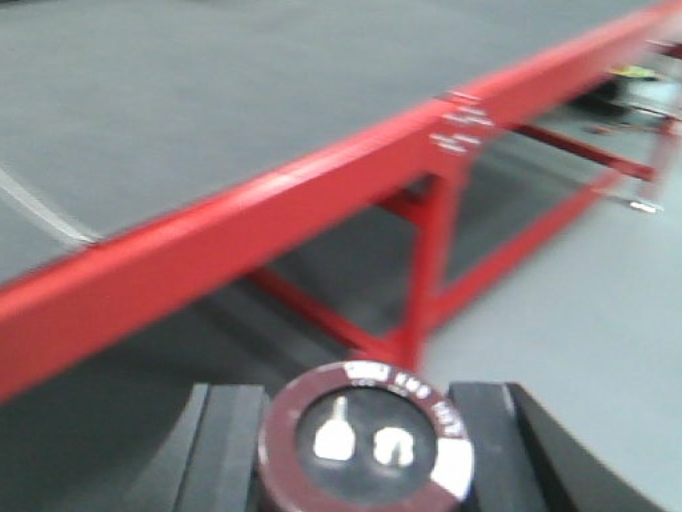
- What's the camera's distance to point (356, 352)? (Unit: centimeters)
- 139.7 cm from the camera.
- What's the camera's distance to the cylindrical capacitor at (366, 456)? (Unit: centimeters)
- 9.4 cm from the camera.
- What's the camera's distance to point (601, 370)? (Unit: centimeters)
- 156.0 cm from the camera.
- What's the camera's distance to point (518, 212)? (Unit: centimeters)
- 208.9 cm from the camera.
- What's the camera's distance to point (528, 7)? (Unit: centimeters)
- 140.5 cm from the camera.
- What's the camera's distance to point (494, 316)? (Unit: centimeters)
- 170.0 cm from the camera.
